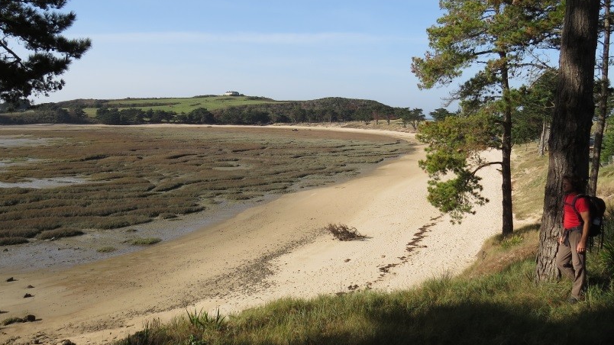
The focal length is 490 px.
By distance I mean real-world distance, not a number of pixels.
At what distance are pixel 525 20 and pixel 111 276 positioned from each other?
13053mm

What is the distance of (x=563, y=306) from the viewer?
547cm

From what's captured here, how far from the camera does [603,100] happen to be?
12062 millimetres

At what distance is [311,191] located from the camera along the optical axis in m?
30.1

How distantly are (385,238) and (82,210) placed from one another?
14282 mm

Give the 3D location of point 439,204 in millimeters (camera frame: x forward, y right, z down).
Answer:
(13814, 3719, 908)

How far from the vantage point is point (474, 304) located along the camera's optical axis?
5.67 metres

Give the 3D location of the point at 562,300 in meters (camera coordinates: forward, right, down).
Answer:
(5.68, 2.92, 1.46)

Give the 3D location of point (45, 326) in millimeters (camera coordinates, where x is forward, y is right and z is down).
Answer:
(10598, -5645, 3318)

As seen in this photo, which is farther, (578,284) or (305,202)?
(305,202)

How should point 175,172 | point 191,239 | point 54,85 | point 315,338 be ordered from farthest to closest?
1. point 175,172
2. point 191,239
3. point 54,85
4. point 315,338

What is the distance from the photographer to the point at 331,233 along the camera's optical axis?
18887 millimetres

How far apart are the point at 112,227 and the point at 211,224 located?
4075 mm

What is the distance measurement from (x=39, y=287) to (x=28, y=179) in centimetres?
2216

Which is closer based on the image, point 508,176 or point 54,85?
point 54,85

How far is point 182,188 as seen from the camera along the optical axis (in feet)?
99.6

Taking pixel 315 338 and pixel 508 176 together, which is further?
pixel 508 176

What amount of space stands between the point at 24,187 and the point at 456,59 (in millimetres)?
26462

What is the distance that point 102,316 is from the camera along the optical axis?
1121 centimetres

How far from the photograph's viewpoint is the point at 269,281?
44.1 ft

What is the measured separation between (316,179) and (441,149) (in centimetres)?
2242

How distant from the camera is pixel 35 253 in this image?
16647 millimetres

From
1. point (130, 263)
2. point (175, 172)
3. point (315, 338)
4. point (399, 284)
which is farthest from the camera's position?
point (175, 172)
